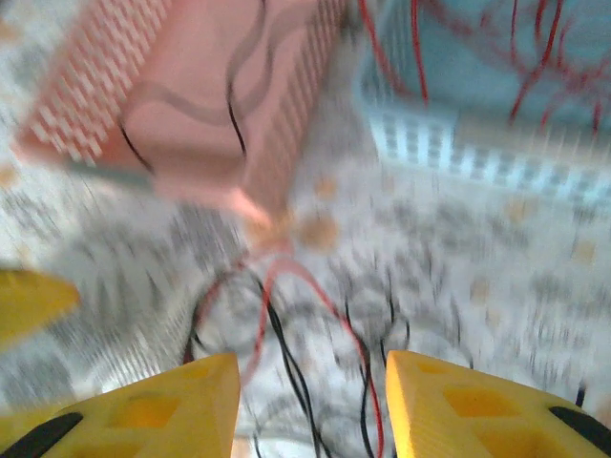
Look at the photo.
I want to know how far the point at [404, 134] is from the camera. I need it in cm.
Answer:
23.5 centimetres
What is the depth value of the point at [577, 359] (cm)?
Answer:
22.0 centimetres
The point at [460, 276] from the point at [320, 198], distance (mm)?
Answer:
118 millimetres
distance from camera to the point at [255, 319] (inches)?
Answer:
11.0 inches
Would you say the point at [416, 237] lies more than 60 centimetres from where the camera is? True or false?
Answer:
False
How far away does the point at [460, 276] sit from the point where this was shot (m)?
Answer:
0.251 metres
